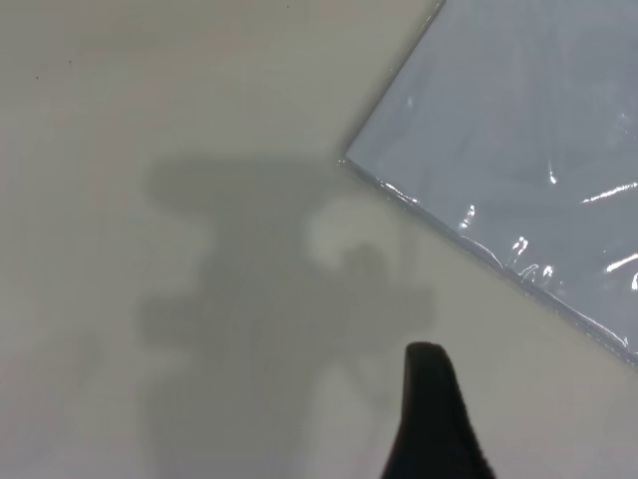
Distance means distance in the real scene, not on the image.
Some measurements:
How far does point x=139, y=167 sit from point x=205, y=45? 3 inches.
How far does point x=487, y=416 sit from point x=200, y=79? 10 inches.
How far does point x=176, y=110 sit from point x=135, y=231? 3 inches.
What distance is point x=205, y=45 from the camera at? 13 inches.
